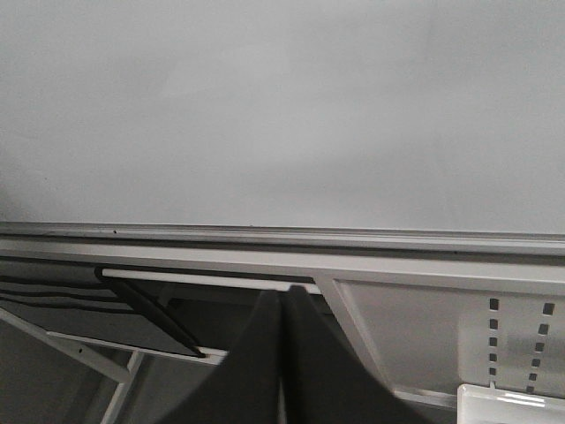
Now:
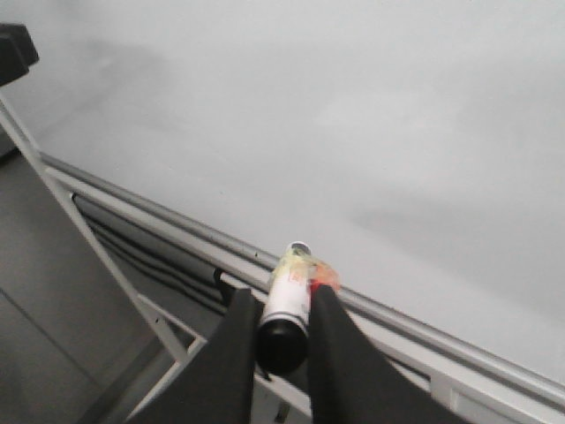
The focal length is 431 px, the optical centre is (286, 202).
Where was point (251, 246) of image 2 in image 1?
[106, 225]
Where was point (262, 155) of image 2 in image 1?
[52, 117]
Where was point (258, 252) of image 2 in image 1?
[117, 228]
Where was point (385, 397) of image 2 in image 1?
on the gripper
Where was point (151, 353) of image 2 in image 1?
[93, 385]
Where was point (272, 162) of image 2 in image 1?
[65, 121]
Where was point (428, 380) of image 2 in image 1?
[313, 282]
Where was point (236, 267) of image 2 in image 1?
[107, 255]
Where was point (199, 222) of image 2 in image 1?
[48, 223]
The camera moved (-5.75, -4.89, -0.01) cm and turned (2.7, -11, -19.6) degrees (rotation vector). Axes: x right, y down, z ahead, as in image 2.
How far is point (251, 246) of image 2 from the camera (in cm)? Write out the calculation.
In image 1: (106, 225)
Lens distortion: small
With the camera's turn undone = (106, 225) rotated by (-2.7, 11, 19.6) degrees = (195, 198)
Shift in x = 195 - 251 = -56 px
Pixels from centre = 195 - 286 = -91 px
Depth = (focal length · move right - pixels from centre · move ahead) / shift = (431 · (-5.75) - (-91) · (-0.01)) / (-56) = (-2478.25 - 0.91) / (-56) = -2479.16 / (-56) = 44.3 cm
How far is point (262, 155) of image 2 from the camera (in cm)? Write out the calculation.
In image 1: (52, 117)
Lens distortion: small
With the camera's turn undone = (52, 117) rotated by (-2.7, 11, 19.6) degrees = (185, 89)
Shift in x = 185 - 262 = -77 px
Pixels from centre = 185 - 286 = -101 px
Depth = (focal length · move right - pixels from centre · move ahead) / shift = (431 · (-5.75) - (-101) · (-0.01)) / (-77) = (-2478.25 - 1.01) / (-77) = -2479.26 / (-77) = 32.2 cm
